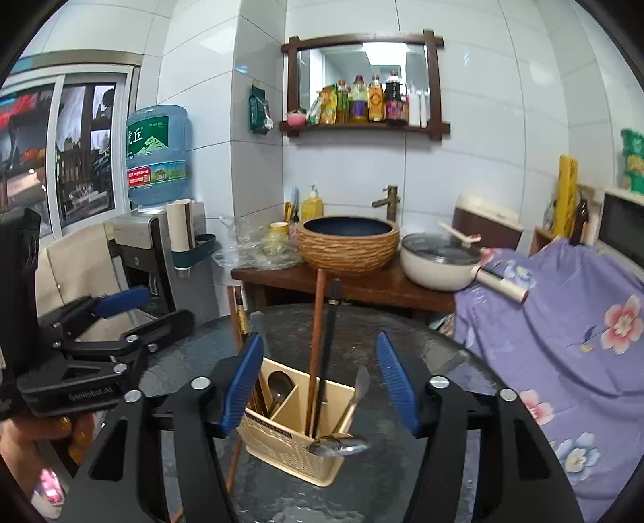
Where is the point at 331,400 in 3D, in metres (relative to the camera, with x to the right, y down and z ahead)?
(0.010, 0.138, 0.241)

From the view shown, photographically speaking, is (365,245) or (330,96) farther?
(330,96)

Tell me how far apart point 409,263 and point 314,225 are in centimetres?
42.7

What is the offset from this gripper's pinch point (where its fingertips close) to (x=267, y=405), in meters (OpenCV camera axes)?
(-0.069, 0.132, 0.146)

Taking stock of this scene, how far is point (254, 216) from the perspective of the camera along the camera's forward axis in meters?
1.002

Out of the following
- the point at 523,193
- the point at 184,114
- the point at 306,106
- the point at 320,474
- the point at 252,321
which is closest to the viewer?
the point at 320,474

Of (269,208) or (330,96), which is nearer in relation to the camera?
(330,96)

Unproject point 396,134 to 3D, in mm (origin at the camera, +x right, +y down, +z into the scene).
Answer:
(330, -605, 937)

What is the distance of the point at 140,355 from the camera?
0.095 meters

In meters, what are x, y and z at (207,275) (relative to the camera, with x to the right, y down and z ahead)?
(-0.494, 0.014, 1.001)

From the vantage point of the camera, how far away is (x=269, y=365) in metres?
0.264

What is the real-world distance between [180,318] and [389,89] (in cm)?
106.5

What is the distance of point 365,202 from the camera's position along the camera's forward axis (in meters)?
1.102

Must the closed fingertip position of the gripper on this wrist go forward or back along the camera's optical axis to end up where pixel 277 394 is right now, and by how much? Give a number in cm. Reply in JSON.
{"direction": "forward", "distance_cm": 14.2}

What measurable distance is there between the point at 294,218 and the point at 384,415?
960 mm

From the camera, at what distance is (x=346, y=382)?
423 millimetres

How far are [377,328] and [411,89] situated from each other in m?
0.939

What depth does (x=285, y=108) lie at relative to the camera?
1019mm

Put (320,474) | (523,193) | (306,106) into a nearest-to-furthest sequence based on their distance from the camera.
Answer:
(320,474)
(523,193)
(306,106)

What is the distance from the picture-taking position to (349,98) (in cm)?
87.3

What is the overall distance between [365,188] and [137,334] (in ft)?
3.600

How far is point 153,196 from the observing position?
28.69 inches

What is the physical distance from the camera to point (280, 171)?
44.95 inches

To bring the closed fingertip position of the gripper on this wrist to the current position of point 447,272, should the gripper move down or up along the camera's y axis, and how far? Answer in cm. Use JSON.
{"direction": "up", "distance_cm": 3.5}

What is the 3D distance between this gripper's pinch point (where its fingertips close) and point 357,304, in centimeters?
66.4

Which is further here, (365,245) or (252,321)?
(365,245)

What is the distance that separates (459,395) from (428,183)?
3.594 ft
